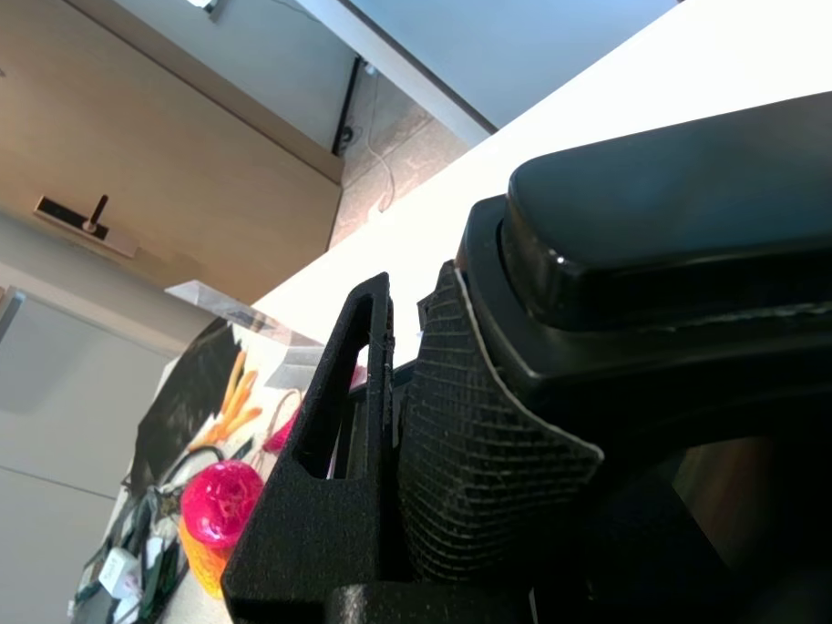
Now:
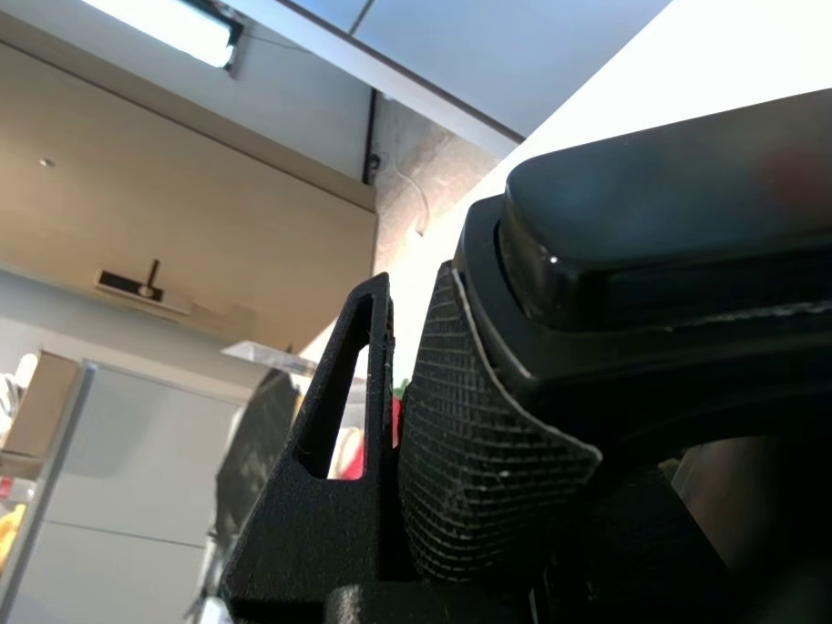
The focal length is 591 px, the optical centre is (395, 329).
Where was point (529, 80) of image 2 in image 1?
[515, 76]
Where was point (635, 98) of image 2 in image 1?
[636, 89]
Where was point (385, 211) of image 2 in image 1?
[350, 185]
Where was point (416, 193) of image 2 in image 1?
[384, 172]
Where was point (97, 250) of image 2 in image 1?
[43, 176]
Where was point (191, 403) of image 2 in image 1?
[122, 349]
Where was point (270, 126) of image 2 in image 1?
[245, 78]
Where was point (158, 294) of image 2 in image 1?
[101, 232]
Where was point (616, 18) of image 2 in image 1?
[609, 29]
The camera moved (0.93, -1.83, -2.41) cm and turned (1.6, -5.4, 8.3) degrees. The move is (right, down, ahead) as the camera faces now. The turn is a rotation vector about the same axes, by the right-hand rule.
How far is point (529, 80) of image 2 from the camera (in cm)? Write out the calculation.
Same point in image 1: (515, 76)
Lens distortion: small
With the camera's turn undone = (515, 76) rotated by (-1.6, 5.4, -8.3) degrees = (535, 71)
Parallax in y = 71 − 80 = -9 px, too small to triangulate
Depth by eye ≈ 181.8 cm
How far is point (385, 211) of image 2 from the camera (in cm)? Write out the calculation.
Same point in image 1: (350, 185)
Lens distortion: small
With the camera's turn undone = (350, 185) rotated by (-1.6, 5.4, -8.3) degrees = (387, 207)
Parallax in y = 207 − 211 = -4 px, too small to triangulate
Depth by eye ≈ 316.1 cm
